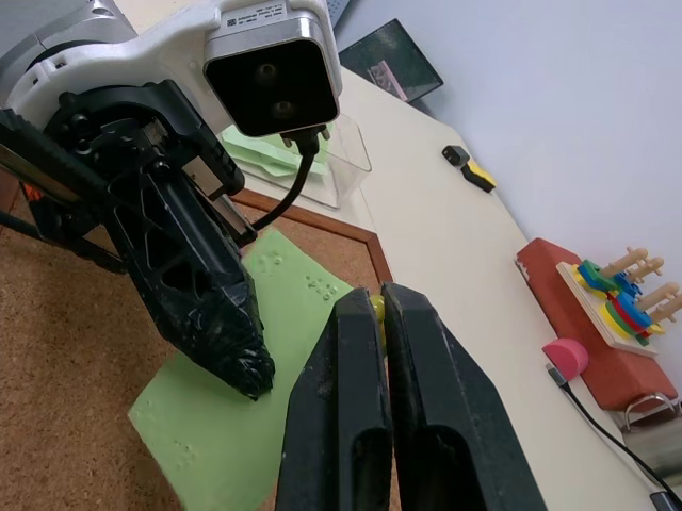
Between the spot at pixel <65, 456> and the spot at pixel <345, 219>, what's closest to the camera? Use a full sentence. Answer: Looking at the spot at pixel <65, 456> and the spot at pixel <345, 219>, what sits nearer the lens is the spot at pixel <65, 456>.
How far is the spot at pixel <651, 268> from where the picture was taken? A rough figure will do. Use a full sentence. Answer: The distance from the camera to the spot at pixel <651, 268> comes out to 22 inches.
The spot at pixel <393, 314> vs the spot at pixel <668, 430>, which is nearer the lens? Use a full sentence. Answer: Of the spot at pixel <393, 314> and the spot at pixel <668, 430>, the shallower in depth is the spot at pixel <393, 314>.
Not the pixel distance, the real one: how far is the spot at pixel <21, 303> from the spot at pixel <393, 314>? A rough figure will do. Use a full sentence. Answer: The actual distance between the spot at pixel <21, 303> and the spot at pixel <393, 314> is close to 7 inches.
Report the depth value at the spot at pixel <21, 303>. A rough figure will do. Use a full sentence. Answer: The distance from the camera to the spot at pixel <21, 303> comes out to 7 inches.
camera to the spot at pixel <594, 418> distance pls
A rough figure will do. Use a full sentence. Answer: The depth at the spot at pixel <594, 418> is 18 inches.
